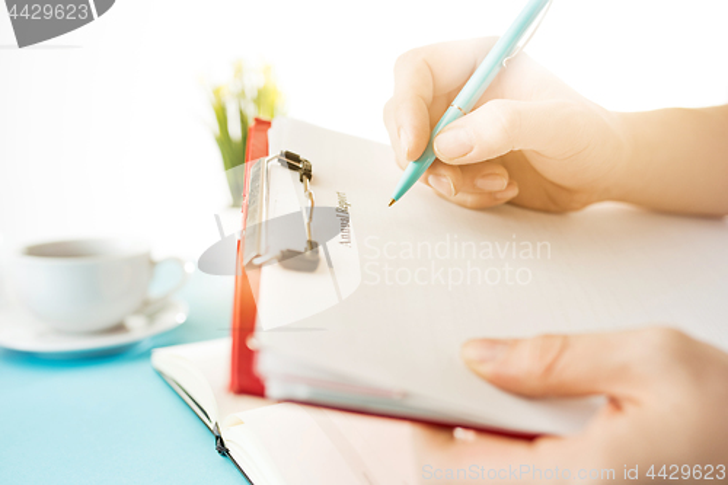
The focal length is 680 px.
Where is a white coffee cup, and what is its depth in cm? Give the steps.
Position in the image: (88, 281)
Endpoints: (13, 284), (187, 278)
Span in the image = sqrt((187 - 13)^2 + (284 - 278)^2) = 174 px
Physical span ≈ 10.2 cm
Depth = focal length * physical span / span in the image = 680 * 10.2 / 174 = 39.9 cm
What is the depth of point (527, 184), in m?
0.39
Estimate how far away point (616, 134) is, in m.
0.37
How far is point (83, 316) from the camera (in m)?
0.40
